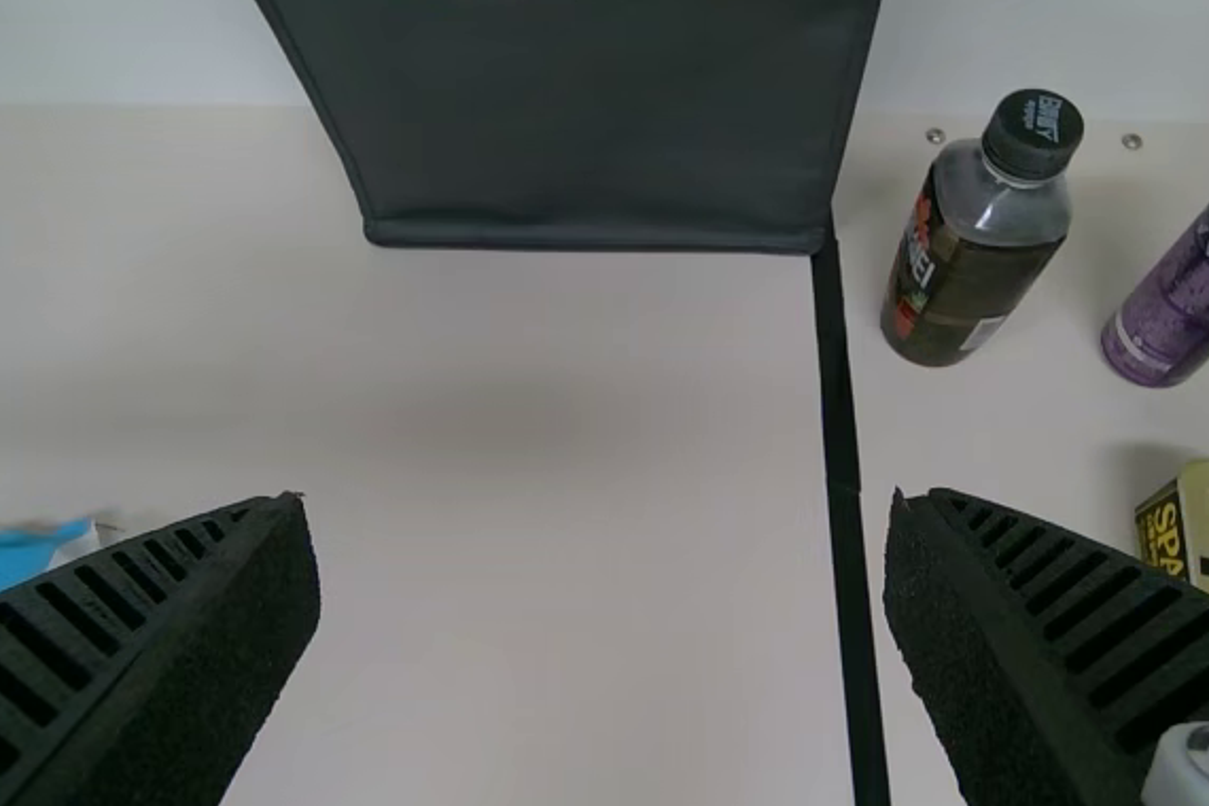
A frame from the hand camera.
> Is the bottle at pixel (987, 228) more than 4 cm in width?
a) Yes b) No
a
